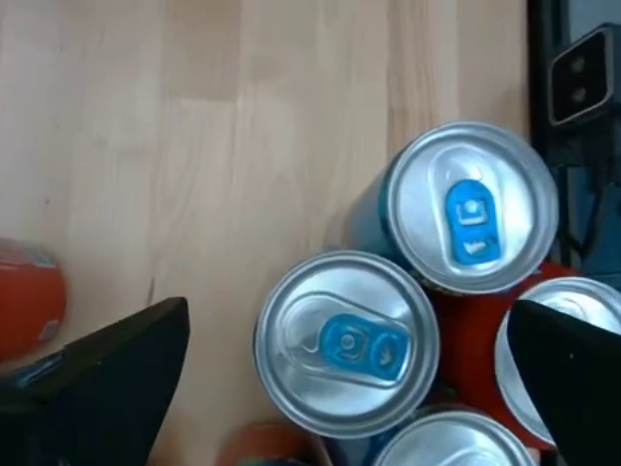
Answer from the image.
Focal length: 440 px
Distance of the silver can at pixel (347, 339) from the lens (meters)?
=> It's 0.120 m away.
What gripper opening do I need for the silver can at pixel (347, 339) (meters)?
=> Maybe 0.051 m.
